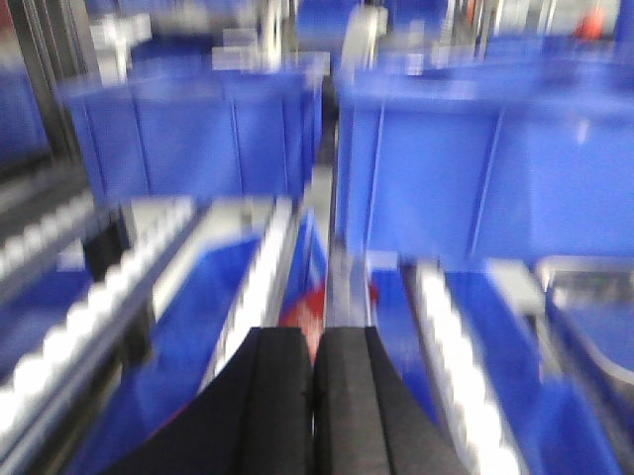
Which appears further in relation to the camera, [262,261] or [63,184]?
[63,184]

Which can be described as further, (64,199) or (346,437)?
(64,199)

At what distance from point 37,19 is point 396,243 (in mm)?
831

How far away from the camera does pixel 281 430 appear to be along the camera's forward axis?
77 millimetres

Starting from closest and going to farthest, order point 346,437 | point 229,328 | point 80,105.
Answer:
point 346,437 < point 229,328 < point 80,105

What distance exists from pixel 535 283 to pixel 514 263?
0.087 feet

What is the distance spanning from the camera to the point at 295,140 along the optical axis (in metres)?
0.673

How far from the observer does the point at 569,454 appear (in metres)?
0.884

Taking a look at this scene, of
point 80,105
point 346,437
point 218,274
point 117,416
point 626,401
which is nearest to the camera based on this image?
point 346,437

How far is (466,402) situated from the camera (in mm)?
333

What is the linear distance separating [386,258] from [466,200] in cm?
9.7

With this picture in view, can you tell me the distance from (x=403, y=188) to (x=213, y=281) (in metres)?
0.979

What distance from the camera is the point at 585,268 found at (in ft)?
1.560

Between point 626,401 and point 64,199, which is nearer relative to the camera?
point 626,401

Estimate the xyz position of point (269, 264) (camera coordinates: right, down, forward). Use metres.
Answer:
(-0.040, 0.054, 0.537)

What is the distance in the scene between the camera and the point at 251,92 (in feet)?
2.083

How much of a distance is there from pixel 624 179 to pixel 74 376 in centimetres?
49.9

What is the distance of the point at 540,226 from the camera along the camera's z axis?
0.473 metres

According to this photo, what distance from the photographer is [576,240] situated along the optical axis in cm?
47.9

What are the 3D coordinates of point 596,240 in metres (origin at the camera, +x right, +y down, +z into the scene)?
(0.282, 0.025, 0.478)

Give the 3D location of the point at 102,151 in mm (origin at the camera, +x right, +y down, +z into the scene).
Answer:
(-288, -90, 695)

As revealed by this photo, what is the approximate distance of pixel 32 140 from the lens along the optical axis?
3.359 feet
